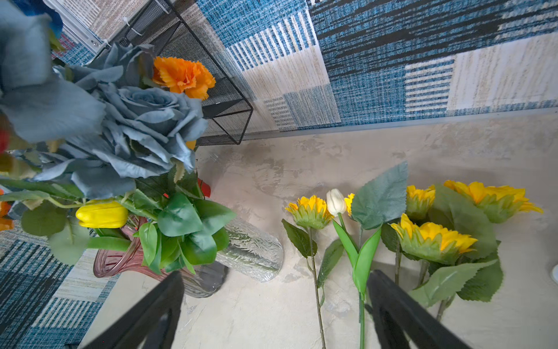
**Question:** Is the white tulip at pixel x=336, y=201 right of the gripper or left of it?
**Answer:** right

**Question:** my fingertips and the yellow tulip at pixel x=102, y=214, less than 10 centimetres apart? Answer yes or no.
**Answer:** no

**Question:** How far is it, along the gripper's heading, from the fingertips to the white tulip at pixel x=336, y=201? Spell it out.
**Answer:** twenty-two centimetres

